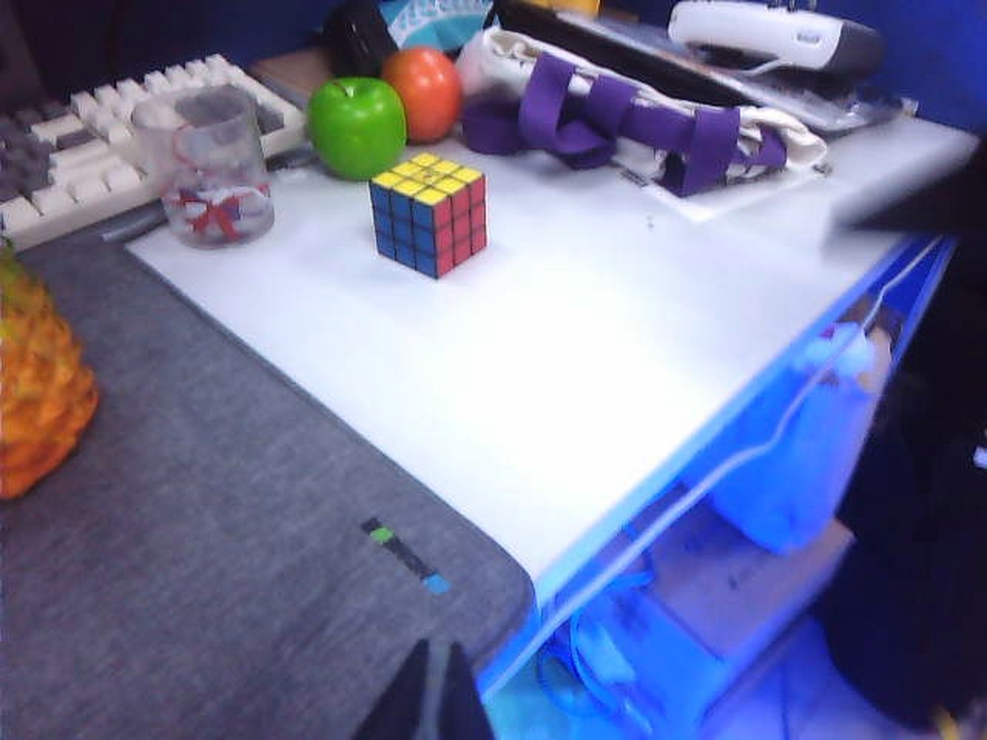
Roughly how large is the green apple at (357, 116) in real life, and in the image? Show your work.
Real size ≈ 8.0 cm
Edge pixels: (357, 77), (357, 179)
Size in pixels = 179 − 77 = 102 px
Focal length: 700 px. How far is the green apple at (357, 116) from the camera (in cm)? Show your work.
Depth = focal length × real size / size in pixels = 700 × 8.0 / 102 = 54.9 cm
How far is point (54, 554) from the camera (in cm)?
29.0
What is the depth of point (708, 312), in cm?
45.8
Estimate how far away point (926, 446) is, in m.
0.888
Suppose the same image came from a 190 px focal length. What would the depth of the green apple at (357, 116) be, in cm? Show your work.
Depth = focal length × real size / size in pixels = 190 × 8.0 / 102 = 14.9 cm
